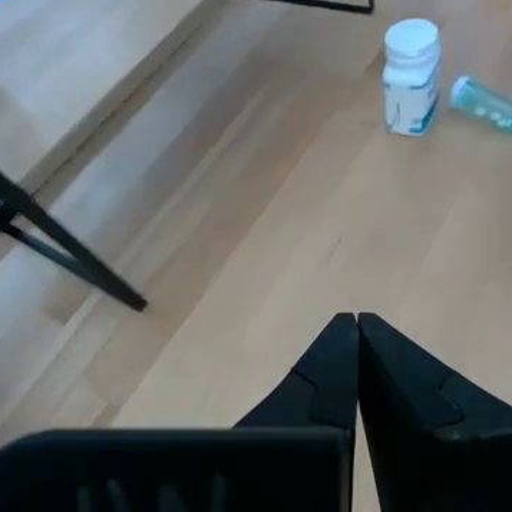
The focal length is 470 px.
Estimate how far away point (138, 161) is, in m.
0.47
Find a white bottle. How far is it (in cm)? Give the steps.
Location: (412, 38)
Edge pixels: (383, 76), (437, 78)
Span in pixels = sqrt((437 - 383)^2 + (78 - 76)^2) = 54 px
True span: about 4.3 cm
Depth = focal length * true span / span in pixels = 470 * 4.3 / 54 = 37.4 cm
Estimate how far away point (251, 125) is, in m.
0.46
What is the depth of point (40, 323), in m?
0.39
